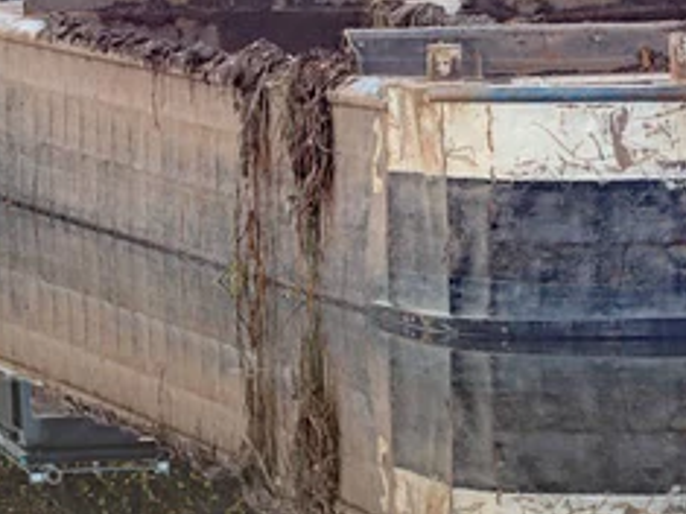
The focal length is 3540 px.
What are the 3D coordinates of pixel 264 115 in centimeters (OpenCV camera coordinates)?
(-49, -88, 2201)

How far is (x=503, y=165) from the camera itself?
1879 cm

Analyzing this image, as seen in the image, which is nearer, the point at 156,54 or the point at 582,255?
the point at 582,255

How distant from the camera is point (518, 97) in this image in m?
18.7

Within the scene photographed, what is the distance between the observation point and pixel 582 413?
17435mm

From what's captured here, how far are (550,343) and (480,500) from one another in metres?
3.23

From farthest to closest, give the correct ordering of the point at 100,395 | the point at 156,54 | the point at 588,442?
the point at 156,54 → the point at 100,395 → the point at 588,442

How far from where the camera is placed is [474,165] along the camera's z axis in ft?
62.0

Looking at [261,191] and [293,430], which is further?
[261,191]

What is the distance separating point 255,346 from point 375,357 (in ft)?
4.63

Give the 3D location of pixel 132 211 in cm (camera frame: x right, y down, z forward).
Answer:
(-151, -32, 2547)

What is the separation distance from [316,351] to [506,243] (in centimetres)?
168

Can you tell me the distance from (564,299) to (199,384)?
2254mm

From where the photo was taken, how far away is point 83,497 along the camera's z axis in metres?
17.2

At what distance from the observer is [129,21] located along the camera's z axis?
27793 millimetres

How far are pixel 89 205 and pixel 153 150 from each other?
202 centimetres

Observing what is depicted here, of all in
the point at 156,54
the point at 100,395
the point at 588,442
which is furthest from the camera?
the point at 156,54

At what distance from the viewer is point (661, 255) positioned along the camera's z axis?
61.3 feet

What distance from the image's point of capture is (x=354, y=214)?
20748 millimetres

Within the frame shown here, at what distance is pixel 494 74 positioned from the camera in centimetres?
2233

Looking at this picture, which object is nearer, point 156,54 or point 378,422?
point 378,422

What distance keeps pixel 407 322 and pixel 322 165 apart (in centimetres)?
175

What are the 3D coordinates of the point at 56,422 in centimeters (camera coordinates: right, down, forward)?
(-156, 90, 1940)
